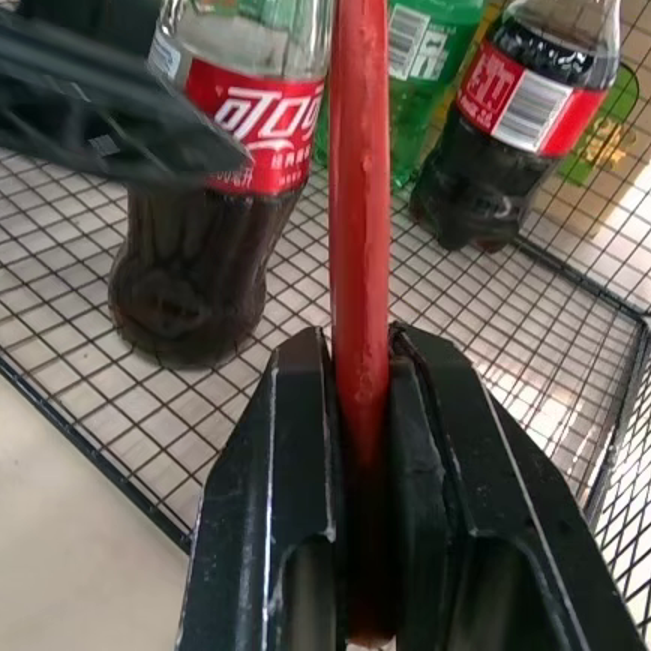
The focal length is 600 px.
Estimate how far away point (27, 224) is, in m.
0.24
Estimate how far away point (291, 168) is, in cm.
16.6
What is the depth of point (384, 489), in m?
0.07
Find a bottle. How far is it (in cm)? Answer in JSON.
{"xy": [542, 72], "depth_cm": 26.0}
